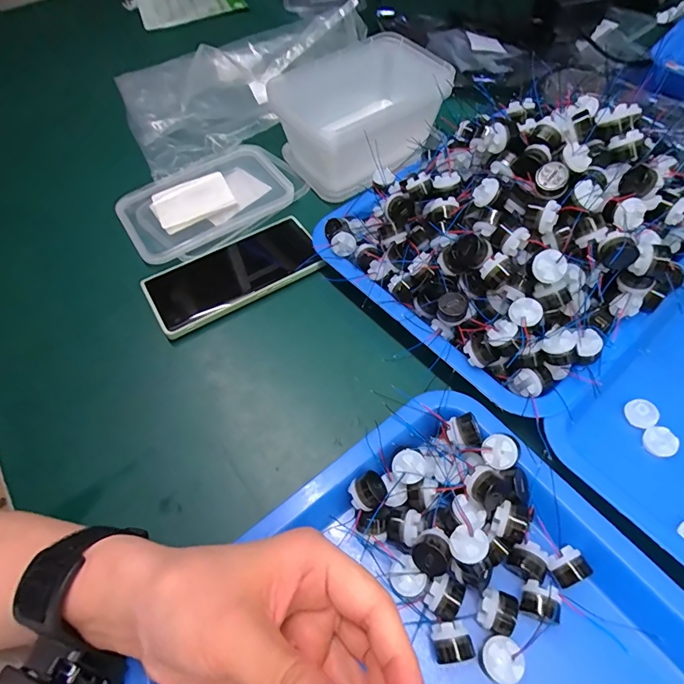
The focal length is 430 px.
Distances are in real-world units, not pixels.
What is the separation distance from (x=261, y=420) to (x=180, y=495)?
0.255 feet

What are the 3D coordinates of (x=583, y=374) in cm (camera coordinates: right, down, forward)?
(17.1, 2.3, 30.3)

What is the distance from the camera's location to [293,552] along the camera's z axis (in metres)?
0.188

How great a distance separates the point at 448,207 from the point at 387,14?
512 mm

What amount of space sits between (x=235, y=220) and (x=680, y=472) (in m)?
0.427

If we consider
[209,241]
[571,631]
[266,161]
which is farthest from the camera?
[266,161]

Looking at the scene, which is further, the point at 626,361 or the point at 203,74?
the point at 203,74

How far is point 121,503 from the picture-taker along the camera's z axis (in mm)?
296

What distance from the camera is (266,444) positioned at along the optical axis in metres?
0.324

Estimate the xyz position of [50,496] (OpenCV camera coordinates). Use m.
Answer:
(-0.209, 0.111, 0.308)

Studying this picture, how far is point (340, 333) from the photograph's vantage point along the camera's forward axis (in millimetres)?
370

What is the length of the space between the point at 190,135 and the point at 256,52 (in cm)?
21.3

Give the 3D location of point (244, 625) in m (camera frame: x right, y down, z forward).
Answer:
(-0.037, 0.106, 0.160)

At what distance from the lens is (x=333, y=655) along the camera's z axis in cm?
18.5

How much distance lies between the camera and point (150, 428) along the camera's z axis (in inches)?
13.24

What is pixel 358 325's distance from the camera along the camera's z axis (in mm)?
364

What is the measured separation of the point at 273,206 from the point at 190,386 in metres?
0.206

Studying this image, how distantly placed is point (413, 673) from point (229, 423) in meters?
0.219

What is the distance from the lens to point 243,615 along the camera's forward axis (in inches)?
6.39

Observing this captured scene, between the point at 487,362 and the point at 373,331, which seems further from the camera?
the point at 373,331

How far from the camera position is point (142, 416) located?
0.342 m

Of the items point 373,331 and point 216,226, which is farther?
point 216,226

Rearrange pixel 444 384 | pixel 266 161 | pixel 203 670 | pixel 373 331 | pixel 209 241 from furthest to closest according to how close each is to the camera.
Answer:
pixel 266 161 → pixel 209 241 → pixel 373 331 → pixel 444 384 → pixel 203 670
